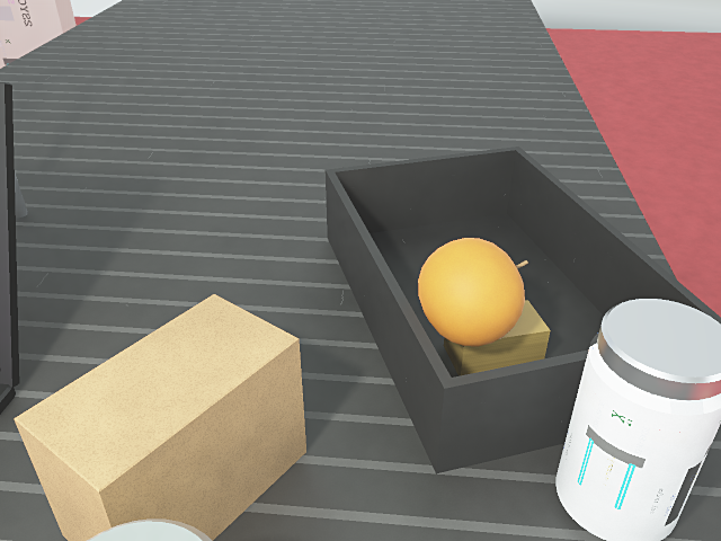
Is pixel (15, 506) located more distant from the camera compared to the jar at (641, 419)? Yes.
For this photo, is the box at (172, 426) or pixel (41, 238) closer to the camera? The box at (172, 426) is closer.
At what distance from the camera does pixel (421, 83) appear? Roughly 41 in from the viewpoint.
